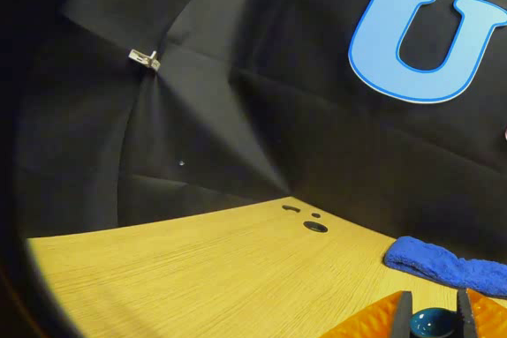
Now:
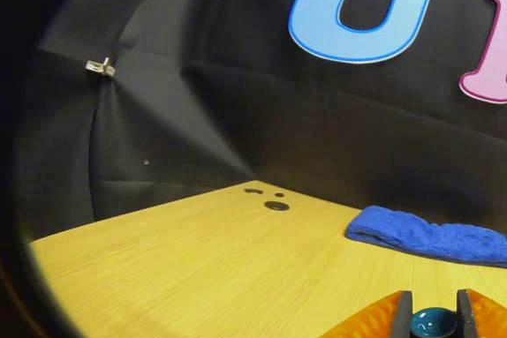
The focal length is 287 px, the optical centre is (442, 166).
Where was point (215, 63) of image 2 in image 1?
[265, 76]
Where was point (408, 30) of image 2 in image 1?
[464, 76]
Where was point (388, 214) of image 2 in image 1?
[421, 245]
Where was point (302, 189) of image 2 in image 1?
[338, 212]
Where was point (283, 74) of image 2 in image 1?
[337, 100]
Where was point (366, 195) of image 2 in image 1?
[400, 225]
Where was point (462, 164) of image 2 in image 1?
[496, 207]
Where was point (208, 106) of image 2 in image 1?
[254, 118]
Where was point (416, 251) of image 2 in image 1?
[449, 283]
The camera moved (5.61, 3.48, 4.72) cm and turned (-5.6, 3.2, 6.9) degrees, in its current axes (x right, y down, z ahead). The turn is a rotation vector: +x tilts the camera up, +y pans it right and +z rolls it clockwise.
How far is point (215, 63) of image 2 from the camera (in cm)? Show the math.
Match in image 1: (265, 76)
Lens distortion: too large to triangulate
Depth by eye ≈ 50.9 cm
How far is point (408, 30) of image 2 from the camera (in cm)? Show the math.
Match in image 1: (464, 76)
Lens distortion: too large to triangulate
Depth by eye ≈ 55.3 cm
